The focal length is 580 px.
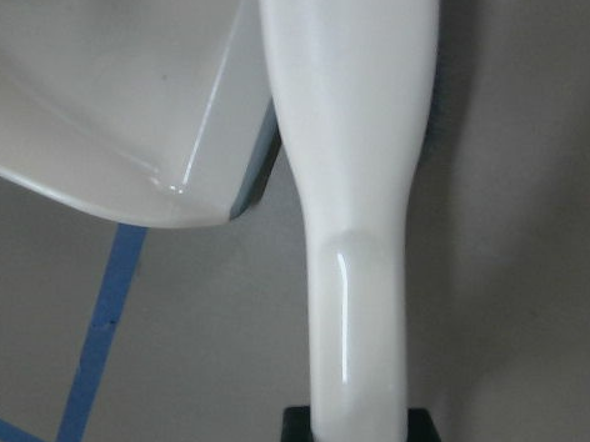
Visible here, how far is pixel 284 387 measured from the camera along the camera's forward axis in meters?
0.200

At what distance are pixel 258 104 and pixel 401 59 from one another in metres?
0.061

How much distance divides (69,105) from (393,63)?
0.118m

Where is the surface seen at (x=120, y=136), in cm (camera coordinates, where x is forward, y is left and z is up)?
(19.2, 5.7, 2.8)

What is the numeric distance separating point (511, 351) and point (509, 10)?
101 millimetres

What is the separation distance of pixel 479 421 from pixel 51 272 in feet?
0.514

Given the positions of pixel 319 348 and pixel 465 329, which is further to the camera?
pixel 465 329

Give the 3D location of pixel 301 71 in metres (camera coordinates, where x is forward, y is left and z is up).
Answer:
(0.127, -0.002, 0.033)

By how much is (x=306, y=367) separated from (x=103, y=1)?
135mm

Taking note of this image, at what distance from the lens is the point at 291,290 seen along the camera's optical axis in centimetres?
19.1

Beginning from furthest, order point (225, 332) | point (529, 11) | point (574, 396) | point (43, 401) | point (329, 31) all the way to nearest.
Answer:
point (43, 401), point (225, 332), point (574, 396), point (529, 11), point (329, 31)

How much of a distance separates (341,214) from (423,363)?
0.081 metres

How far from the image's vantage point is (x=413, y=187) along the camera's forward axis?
17.4 centimetres

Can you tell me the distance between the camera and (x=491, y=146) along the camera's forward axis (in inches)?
6.54

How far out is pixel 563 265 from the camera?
169 mm

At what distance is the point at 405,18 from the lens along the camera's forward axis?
12.3cm

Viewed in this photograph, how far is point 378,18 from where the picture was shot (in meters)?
0.122

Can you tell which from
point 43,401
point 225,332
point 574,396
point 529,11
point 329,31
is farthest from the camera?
point 43,401

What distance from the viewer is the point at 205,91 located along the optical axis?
181 mm

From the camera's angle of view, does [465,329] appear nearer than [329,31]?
No

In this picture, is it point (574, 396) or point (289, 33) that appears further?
point (574, 396)

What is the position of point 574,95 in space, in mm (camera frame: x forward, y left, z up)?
(158, -77, 35)

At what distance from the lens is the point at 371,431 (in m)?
0.129
